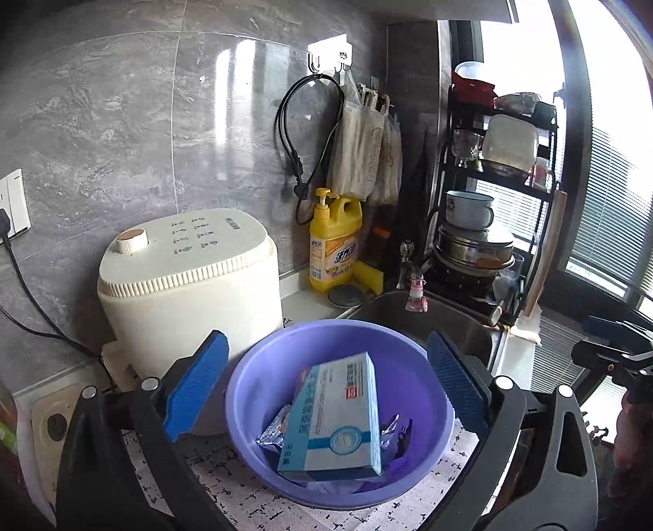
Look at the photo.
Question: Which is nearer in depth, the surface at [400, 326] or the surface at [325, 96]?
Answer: surface at [325, 96]

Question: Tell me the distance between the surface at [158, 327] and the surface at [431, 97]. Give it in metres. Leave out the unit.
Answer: 0.755

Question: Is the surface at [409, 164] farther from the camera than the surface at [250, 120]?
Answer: Yes

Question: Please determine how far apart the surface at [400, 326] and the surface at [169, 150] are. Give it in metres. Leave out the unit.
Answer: 0.669

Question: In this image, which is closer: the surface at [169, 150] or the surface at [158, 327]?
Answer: surface at [158, 327]

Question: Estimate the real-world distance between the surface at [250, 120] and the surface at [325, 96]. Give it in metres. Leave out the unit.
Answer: 0.199

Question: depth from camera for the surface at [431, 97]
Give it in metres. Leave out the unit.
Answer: 0.535

